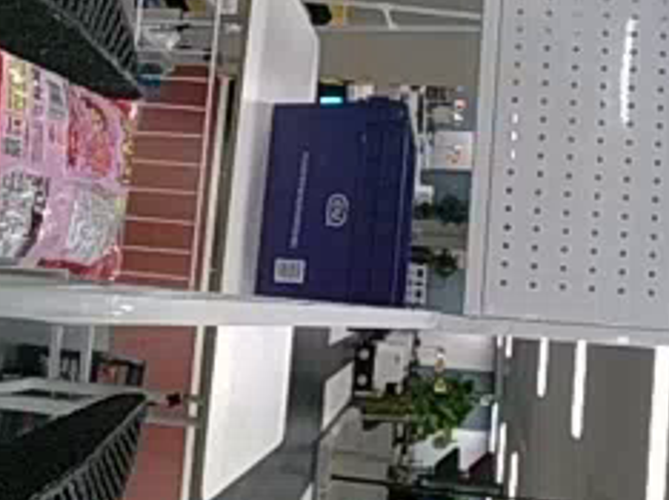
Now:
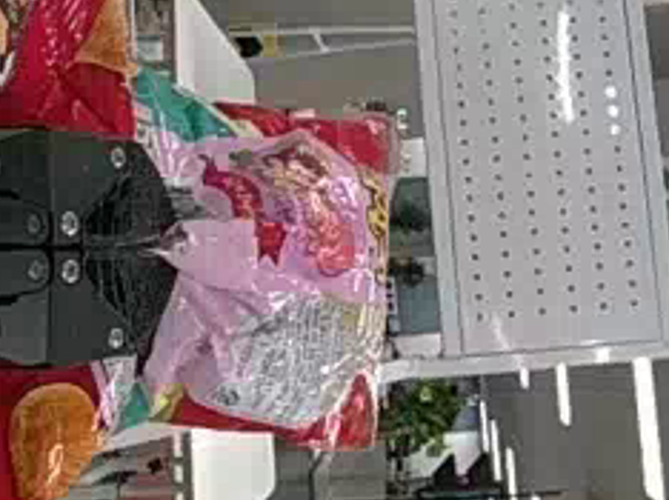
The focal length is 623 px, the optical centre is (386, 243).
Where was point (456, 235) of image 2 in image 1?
[492, 204]
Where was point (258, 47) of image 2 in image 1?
[328, 15]
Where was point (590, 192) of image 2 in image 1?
[626, 182]
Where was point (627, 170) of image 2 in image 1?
[665, 165]
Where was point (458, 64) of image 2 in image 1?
[519, 43]
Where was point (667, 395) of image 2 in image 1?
out of view
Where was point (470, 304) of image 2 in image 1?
[495, 269]
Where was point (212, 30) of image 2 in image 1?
out of view
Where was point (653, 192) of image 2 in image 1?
out of view
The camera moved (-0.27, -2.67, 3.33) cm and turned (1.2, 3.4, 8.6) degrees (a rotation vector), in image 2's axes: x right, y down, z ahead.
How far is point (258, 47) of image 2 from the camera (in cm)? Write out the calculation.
In image 1: (328, 15)
Lens distortion: small
Corrected for the turn = (328, 15) rotated by (-1.2, -3.4, -8.6) degrees = (259, 42)
Shift in y = 42 - 47 = -5 px, too small to triangulate
Estimated depth: about 223.4 cm
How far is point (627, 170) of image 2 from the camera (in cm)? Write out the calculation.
In image 1: (665, 165)
Lens distortion: small
Corrected for the turn = (665, 165) rotated by (-1.2, -3.4, -8.6) degrees = (608, 143)
Shift in y = 143 - 170 = -27 px
Pixels from centre = 143 - 243 = -100 px
Depth = (focal length * move down - pixels from centre * move ahead) / shift = (623 * (-2.67) - (-100) * 3.33) / (-27) = (-1663.41 - (-333)) / (-27) = -1330.41 / (-27) = 49.3 cm
